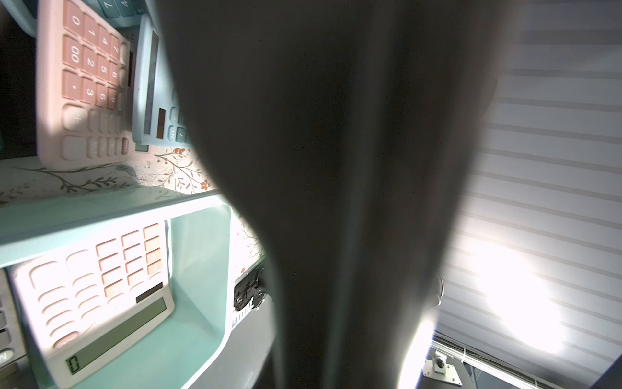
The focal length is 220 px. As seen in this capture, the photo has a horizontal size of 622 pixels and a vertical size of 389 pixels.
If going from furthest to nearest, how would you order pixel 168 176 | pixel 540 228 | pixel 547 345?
pixel 547 345 → pixel 540 228 → pixel 168 176

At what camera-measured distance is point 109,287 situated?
0.238 m

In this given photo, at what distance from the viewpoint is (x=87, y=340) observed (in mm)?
234

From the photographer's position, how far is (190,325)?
0.303 metres

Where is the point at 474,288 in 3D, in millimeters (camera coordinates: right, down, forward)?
(502, 270, 667)

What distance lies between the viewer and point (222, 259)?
0.268 metres

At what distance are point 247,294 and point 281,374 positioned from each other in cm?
55.3

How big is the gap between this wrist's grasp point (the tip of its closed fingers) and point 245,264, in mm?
492

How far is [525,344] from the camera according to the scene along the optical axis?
0.647 meters

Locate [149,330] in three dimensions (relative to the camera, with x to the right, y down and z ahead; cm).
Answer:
(-21.3, 16.8, 28.7)

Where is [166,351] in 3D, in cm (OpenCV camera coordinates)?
(-18.1, 18.4, 27.3)

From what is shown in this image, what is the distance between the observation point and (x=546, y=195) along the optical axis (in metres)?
0.532

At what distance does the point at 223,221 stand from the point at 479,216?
2.205ft

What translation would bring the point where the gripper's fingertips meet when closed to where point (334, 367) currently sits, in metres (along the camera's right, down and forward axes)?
(0.007, -0.004, -0.032)

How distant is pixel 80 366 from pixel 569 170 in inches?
35.83

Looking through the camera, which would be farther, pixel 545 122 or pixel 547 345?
pixel 547 345

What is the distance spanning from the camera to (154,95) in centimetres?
24.1

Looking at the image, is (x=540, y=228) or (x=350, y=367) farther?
(x=540, y=228)

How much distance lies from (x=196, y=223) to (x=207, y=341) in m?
0.147

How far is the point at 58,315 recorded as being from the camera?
0.677ft

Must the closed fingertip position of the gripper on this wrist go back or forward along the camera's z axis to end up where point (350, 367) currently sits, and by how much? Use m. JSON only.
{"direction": "back", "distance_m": 0.033}

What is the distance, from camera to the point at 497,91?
51.7 cm

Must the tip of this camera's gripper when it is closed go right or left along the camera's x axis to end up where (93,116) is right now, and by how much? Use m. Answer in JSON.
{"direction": "left", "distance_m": 0.186}

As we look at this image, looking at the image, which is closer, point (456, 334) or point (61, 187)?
point (61, 187)

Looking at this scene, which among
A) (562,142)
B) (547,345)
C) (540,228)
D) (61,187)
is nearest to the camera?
(61,187)

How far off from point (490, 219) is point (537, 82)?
12.55 inches

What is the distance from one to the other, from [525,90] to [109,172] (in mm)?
790
